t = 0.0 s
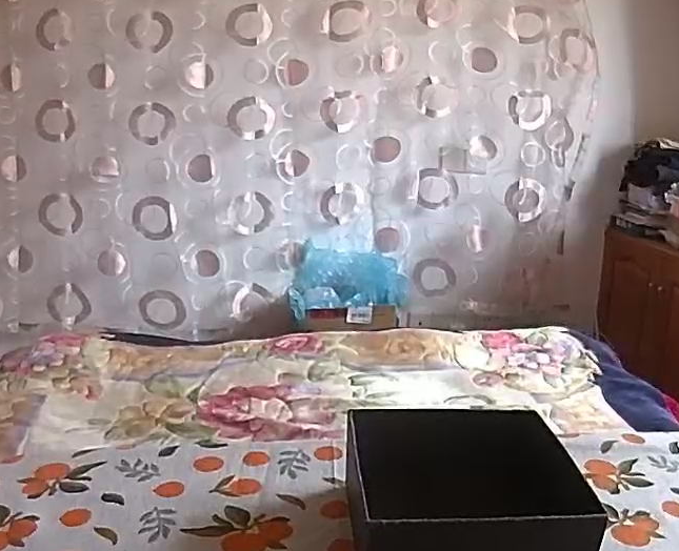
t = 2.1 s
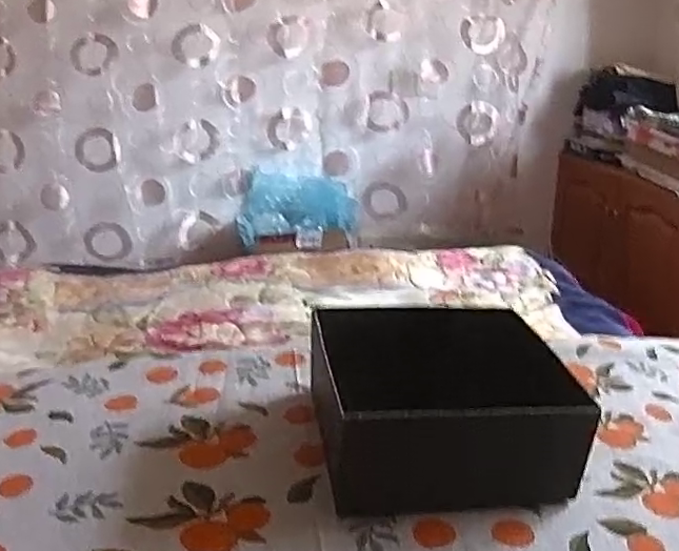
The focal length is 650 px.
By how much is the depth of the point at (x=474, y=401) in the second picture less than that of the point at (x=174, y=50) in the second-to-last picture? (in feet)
5.3 feet
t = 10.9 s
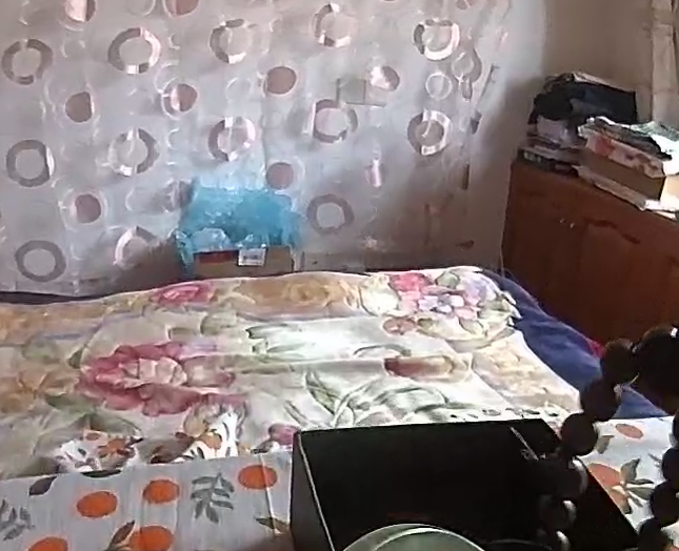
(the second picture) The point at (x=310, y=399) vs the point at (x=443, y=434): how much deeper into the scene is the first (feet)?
around 0.4 feet
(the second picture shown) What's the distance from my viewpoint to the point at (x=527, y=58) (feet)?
around 7.2 feet
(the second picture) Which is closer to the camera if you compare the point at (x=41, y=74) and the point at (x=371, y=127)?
the point at (x=41, y=74)
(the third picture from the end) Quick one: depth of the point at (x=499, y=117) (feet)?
around 7.2 feet
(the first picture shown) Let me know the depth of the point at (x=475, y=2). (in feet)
around 6.9 feet
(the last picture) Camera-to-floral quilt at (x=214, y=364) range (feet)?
around 3.6 feet
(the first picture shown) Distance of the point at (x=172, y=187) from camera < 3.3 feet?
no
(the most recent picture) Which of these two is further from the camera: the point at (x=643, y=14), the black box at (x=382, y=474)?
the point at (x=643, y=14)
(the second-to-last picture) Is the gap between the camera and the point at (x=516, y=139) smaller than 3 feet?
no
